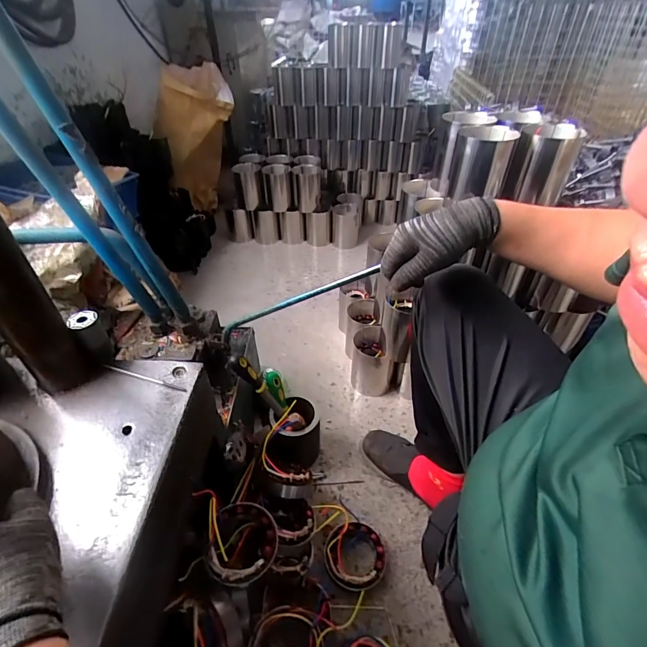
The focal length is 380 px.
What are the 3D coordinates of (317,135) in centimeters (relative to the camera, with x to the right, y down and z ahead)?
(-2.8, -83.9, 168.0)

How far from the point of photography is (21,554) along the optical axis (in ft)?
0.879

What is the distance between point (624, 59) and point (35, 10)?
2.480m

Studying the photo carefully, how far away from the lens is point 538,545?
0.919 feet

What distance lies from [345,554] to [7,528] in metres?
0.619

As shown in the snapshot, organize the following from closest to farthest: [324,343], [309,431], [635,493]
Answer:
[635,493] → [309,431] → [324,343]

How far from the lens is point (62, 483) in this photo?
41.8 centimetres

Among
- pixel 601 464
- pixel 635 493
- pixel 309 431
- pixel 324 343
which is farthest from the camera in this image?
pixel 324 343

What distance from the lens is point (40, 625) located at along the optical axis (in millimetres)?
238

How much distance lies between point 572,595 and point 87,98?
1968 mm

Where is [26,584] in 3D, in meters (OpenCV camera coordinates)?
(-0.200, 0.176, 0.254)

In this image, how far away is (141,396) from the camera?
0.508 metres

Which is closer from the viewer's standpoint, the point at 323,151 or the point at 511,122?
the point at 511,122

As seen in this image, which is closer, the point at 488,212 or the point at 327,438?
the point at 488,212

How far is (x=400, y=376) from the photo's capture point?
41.02 inches

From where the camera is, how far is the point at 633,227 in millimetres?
437

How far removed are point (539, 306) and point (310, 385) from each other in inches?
24.26

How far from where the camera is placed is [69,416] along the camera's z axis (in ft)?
1.590

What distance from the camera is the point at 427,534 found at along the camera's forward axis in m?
0.468

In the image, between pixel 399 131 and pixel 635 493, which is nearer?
pixel 635 493

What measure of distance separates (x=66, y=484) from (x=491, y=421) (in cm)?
53.8

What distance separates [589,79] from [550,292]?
1731 millimetres

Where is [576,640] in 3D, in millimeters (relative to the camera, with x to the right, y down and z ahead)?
(162, 202, 241)
